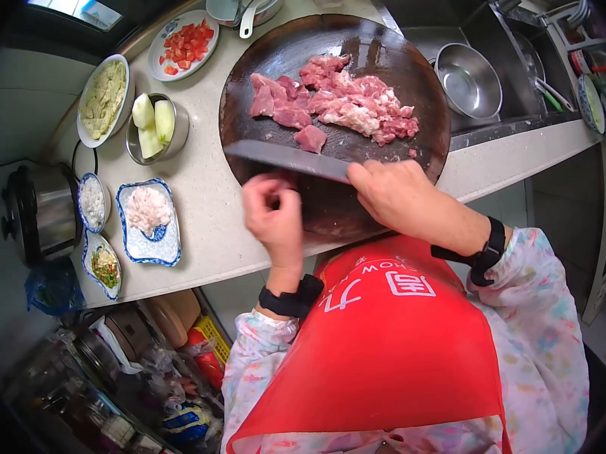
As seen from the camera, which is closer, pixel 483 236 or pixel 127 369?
pixel 483 236

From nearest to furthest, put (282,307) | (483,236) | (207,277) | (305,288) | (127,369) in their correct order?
(483,236)
(282,307)
(305,288)
(207,277)
(127,369)

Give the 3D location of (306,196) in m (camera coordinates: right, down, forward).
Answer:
(0.006, -0.046, 0.350)

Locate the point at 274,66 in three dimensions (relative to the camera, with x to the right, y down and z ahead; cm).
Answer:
(-4.8, -25.5, 30.5)

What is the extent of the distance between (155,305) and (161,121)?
3.268 feet

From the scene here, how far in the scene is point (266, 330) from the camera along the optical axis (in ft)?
0.950

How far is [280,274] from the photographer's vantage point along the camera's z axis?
301 millimetres

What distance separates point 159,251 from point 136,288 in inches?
7.92

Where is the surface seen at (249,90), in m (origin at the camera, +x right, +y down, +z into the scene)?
(-0.087, -0.218, 0.317)

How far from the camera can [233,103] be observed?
326mm

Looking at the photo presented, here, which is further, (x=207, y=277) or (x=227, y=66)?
(x=207, y=277)

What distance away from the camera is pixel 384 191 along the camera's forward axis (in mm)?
219

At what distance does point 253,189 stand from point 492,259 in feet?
0.956

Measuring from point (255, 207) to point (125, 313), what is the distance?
38.39 inches

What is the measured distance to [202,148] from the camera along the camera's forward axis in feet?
1.287

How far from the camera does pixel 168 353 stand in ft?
2.890

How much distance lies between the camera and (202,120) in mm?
380

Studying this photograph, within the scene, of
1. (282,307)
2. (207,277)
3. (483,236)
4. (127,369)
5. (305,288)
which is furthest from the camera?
(127,369)

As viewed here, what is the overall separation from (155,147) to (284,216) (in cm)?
31.1

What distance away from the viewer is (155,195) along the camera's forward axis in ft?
1.312

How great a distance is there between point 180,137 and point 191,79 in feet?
0.413

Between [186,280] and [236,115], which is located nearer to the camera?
[236,115]

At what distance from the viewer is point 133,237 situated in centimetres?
43.7
